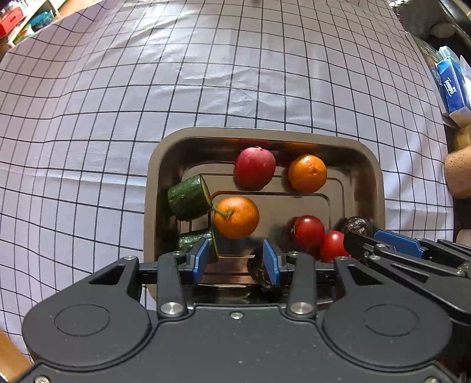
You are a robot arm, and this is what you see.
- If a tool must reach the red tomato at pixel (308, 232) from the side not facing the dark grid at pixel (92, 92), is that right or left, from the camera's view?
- Right
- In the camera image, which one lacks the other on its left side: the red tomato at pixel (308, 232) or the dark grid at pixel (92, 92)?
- The dark grid
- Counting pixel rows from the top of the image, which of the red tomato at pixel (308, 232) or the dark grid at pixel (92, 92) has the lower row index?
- The dark grid
